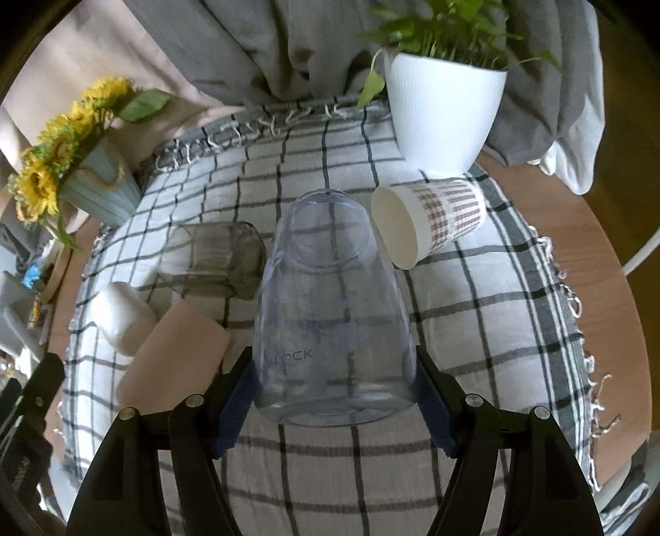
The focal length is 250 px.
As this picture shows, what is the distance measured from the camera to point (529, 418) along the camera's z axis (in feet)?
0.195

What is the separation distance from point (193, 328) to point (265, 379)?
0.391ft

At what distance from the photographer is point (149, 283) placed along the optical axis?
0.267 metres

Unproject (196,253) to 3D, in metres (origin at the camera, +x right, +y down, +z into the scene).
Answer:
(-0.123, -0.027, 0.204)

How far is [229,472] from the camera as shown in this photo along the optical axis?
0.160 meters

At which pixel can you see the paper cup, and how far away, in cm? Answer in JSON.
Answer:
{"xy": [429, 223], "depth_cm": 17.8}

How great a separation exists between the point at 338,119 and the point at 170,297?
364 mm

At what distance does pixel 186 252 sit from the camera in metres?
0.206

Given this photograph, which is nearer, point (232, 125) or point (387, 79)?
point (387, 79)

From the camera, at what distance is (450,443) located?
0.202 ft

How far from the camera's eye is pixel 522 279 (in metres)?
0.202

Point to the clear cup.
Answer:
(332,313)

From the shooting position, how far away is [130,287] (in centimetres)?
21.7

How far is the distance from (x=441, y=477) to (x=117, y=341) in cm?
31.5

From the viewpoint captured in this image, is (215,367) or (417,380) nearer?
(417,380)

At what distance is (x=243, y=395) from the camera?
0.277 feet

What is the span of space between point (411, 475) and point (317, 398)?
0.142 m

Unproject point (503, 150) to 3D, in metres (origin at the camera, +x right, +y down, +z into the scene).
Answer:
(0.251, -0.196, 0.274)

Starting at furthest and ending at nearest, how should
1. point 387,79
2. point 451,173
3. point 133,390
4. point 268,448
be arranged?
point 451,173 → point 387,79 → point 268,448 → point 133,390
